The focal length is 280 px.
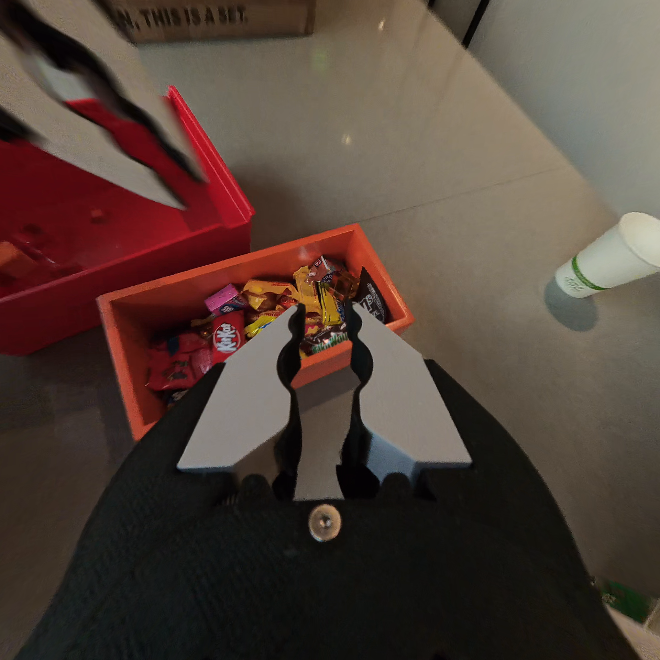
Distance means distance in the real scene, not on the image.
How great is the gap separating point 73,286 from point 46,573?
0.248 meters

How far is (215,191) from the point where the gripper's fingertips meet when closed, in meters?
0.305

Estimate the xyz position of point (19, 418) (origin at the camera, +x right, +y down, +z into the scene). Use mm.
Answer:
(-308, 88, 275)

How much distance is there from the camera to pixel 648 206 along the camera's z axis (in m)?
1.459

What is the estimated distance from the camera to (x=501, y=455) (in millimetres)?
65

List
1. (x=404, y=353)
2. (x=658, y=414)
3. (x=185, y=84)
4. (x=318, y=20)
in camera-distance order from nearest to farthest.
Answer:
(x=404, y=353) → (x=658, y=414) → (x=185, y=84) → (x=318, y=20)

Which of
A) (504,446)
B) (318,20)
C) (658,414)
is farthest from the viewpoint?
(318,20)

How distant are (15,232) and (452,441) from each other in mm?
514

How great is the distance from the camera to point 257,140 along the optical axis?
463mm

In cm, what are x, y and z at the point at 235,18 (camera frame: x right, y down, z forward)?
(-17.7, -58.5, 52.0)

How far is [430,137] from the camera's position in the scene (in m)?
0.540

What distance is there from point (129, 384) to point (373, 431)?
21.4 cm

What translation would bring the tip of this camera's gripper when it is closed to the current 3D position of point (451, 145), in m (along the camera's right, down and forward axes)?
(0.239, -0.347, 0.388)

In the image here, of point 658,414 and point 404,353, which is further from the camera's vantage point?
point 658,414

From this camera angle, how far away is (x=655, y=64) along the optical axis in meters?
1.281

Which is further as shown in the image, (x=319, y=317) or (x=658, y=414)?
(x=658, y=414)

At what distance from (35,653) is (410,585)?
55 mm

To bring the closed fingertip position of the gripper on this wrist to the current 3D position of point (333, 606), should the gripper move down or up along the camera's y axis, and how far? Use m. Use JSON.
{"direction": "down", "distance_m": 0.054}

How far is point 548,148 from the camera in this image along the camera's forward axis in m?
0.590

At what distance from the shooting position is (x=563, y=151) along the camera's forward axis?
1696 millimetres

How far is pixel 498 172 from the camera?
0.535 meters

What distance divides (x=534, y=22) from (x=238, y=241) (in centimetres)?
247.6

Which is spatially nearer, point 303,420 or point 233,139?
point 303,420

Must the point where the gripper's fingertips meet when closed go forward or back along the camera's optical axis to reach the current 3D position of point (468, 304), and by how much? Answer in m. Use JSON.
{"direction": "forward", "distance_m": 0.260}

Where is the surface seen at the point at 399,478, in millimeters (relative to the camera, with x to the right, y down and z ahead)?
(15, 32, 60)

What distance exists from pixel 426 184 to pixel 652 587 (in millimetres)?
609

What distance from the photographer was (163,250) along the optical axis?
0.258 meters
